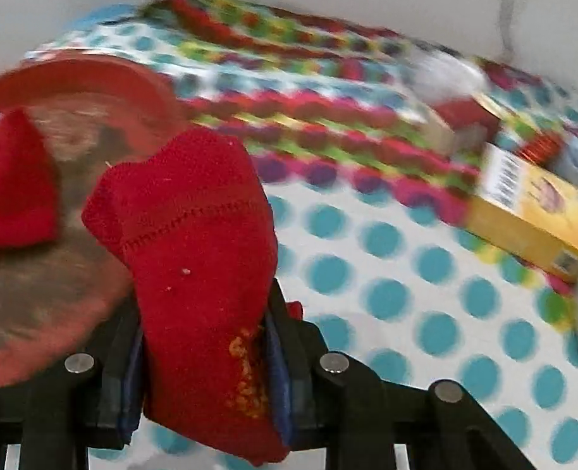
1. What's the camera depth reading for the yellow box at <529, 210>?
The camera is 19.2 centimeters from the yellow box at <529, 210>.
2. What's the camera depth reading for the dotted tablecloth at <396, 298>?
The camera is 19.8 centimeters from the dotted tablecloth at <396, 298>.
3. What's the camera depth reading for the surface at <82, 14>?
The camera is 43.8 centimeters from the surface at <82, 14>.
4. What's the camera depth reading for the surface at <421, 272>?
The camera is 20.7 centimeters from the surface at <421, 272>.
5. What's the camera depth reading for the surface at <421, 88>?
The camera is 28.1 centimeters from the surface at <421, 88>.
